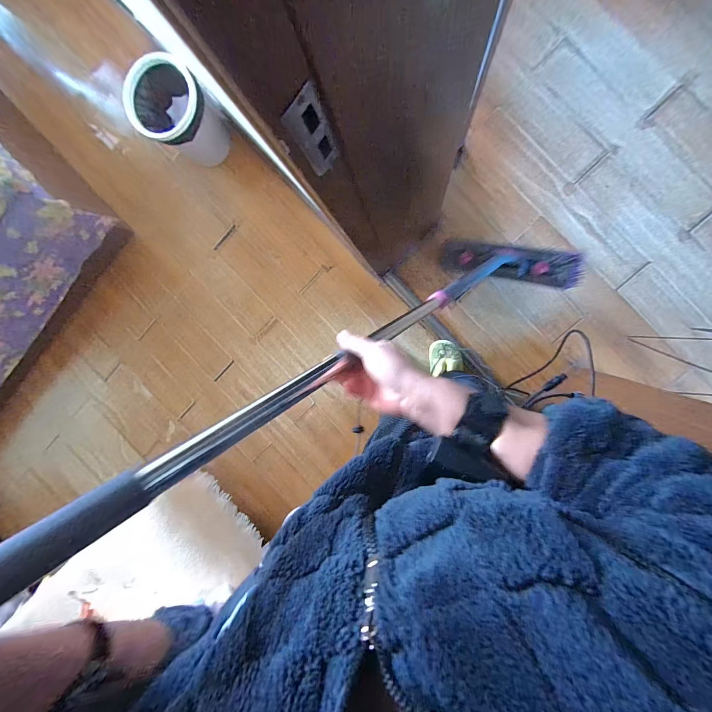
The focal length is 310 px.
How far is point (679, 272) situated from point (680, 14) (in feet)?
3.173

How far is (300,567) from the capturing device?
19.9 cm

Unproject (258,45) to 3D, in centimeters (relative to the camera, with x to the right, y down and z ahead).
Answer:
(-26.5, -84.3, 84.5)

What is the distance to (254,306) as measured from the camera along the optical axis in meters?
1.421

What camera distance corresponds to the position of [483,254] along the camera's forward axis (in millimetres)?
1197

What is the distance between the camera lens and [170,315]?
1487 mm

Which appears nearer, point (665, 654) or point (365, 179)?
point (665, 654)

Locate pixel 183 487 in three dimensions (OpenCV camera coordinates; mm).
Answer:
(-744, 568, 1343)

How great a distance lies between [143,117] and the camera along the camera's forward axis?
110.2 cm

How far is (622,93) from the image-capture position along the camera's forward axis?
3.780ft

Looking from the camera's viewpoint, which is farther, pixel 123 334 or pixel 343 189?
pixel 123 334

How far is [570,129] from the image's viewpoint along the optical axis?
1.174 meters

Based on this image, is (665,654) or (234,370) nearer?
(665,654)

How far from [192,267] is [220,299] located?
20.3cm

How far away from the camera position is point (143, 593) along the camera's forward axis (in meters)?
1.270

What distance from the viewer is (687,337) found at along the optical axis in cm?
123.6

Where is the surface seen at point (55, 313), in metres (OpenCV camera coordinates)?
(-1.365, -0.193, 1.414)

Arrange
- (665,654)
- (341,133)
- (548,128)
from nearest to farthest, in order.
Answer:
(665,654)
(341,133)
(548,128)

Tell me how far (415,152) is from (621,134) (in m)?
0.783

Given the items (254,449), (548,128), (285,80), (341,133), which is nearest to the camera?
(285,80)

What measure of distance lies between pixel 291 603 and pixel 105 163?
1840 mm

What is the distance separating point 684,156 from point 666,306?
1.810ft

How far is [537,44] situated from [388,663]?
5.630ft
